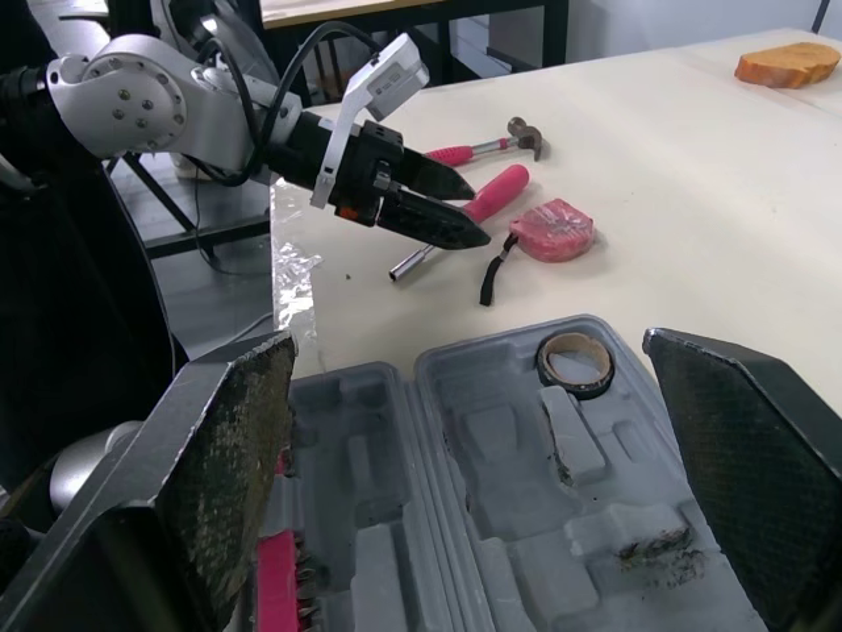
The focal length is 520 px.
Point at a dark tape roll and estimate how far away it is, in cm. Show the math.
Location: (559, 342)
Edges: (539, 349), (611, 379)
Size in pixels = √((611 − 539)² + (379 − 349)²) = 78 px
Physical size ≈ 4.4 cm
Distance = focal length × physical size / size in pixels = 520 × 4.4 / 78 = 29.3 cm
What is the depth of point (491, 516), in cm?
23.3
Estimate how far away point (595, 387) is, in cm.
27.8
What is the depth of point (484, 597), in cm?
20.4
